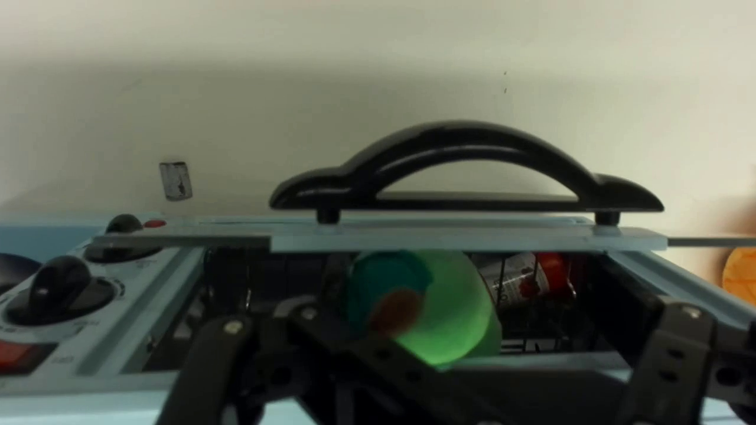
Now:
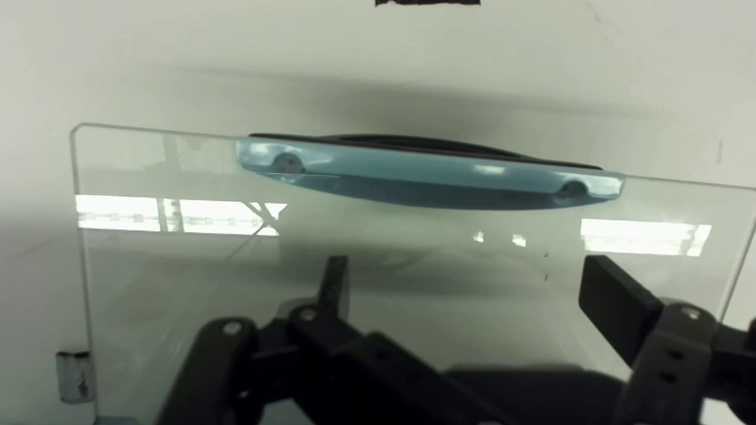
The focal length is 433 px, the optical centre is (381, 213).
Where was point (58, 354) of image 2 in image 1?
[160, 164]
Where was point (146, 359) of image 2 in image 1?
[223, 165]
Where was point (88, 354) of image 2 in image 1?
[184, 163]
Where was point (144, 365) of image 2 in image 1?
[222, 170]
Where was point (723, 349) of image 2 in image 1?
on the gripper
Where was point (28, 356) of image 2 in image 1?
[137, 166]
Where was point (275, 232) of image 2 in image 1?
moved
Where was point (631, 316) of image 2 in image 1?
on the gripper
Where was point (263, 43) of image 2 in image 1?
out of view
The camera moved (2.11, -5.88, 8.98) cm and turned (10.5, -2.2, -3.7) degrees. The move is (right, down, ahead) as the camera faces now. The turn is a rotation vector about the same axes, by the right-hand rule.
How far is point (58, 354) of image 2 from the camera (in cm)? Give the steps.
Same point in image 1: (160, 164)
Lens distortion: small
Without the rotation = (160, 164) rotated by (-10.5, 2.2, 3.7) degrees = (183, 230)
Parallax in x = 183 - 58 = 125 px
Pixels from centre = 183 - 381 = -198 px
Depth = (focal length * move right - pixels from centre * move ahead) / parallax = (433 * 2.11 - (-198) * 8.98) / 125 = (913.63 - (-1778.04)) / 125 = 2691.67 / 125 = 21.5 cm
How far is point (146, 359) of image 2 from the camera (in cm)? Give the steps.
Same point in image 1: (223, 165)
Lens distortion: small
Without the rotation = (223, 165) rotated by (-10.5, 2.2, 3.7) degrees = (243, 235)
Parallax in y = 235 - 359 = -124 px
Pixels from centre = 235 - 213 = 22 px
Depth = (focal length * move down - pixels from centre * move ahead) / parallax = (433 * (-5.88) - 22 * 8.98) / (-124) = (-2546.04 - 197.56) / (-124) = -2743.6 / (-124) = 22.1 cm
